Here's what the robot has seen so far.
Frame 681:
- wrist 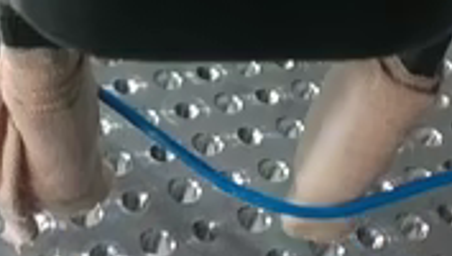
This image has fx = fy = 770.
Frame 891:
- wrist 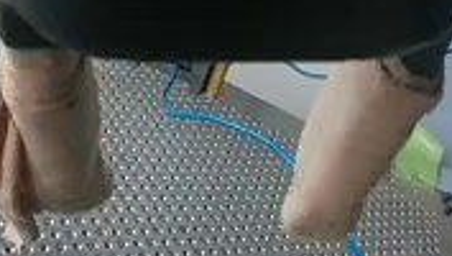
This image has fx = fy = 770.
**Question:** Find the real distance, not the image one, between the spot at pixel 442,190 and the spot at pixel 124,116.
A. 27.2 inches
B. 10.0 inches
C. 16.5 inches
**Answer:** C

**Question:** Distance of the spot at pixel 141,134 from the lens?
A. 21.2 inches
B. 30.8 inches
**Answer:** B

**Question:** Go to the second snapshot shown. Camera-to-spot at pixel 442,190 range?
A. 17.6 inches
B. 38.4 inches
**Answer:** B

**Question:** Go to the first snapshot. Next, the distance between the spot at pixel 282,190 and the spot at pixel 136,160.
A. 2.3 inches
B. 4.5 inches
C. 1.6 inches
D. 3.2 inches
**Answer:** C

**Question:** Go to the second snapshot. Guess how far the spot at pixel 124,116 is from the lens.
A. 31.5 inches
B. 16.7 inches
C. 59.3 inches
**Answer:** A

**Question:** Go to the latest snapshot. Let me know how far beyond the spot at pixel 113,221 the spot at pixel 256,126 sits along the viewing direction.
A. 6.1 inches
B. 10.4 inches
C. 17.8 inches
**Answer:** B

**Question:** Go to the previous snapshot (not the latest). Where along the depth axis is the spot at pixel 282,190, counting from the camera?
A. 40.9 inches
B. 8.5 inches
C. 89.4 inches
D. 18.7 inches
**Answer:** B

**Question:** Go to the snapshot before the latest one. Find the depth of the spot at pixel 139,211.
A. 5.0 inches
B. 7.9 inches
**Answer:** B

